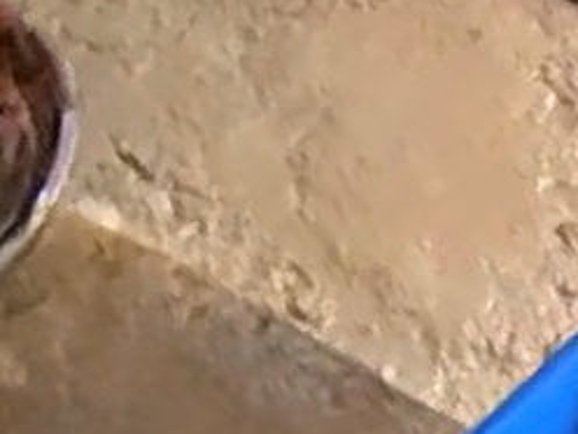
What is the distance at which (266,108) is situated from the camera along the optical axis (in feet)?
3.695

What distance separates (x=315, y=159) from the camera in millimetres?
1111

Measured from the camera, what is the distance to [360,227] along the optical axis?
3.583 ft

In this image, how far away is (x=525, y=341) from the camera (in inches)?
40.00

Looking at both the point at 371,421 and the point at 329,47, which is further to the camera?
the point at 329,47

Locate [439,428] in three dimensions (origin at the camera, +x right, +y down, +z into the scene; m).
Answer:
(0.091, 0.128, 0.885)

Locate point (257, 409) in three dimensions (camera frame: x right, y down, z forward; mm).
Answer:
(-19, 116, 871)

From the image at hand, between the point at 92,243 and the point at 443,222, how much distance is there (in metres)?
0.280

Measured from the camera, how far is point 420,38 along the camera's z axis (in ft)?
3.922

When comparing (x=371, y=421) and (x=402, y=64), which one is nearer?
(x=371, y=421)

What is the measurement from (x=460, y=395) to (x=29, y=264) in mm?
304

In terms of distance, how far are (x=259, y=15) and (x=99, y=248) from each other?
324 millimetres

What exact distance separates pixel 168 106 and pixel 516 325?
0.317 metres

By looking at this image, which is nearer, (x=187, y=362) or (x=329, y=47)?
(x=187, y=362)

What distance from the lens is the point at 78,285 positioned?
92.4 cm

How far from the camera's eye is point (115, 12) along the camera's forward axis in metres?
1.195

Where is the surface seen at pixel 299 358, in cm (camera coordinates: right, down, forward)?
(0.7, 8.8, 90.5)

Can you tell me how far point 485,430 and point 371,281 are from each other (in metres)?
0.449

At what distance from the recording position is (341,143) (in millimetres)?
1120

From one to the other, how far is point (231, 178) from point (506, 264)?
215 millimetres

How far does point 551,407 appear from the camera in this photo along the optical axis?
617 mm
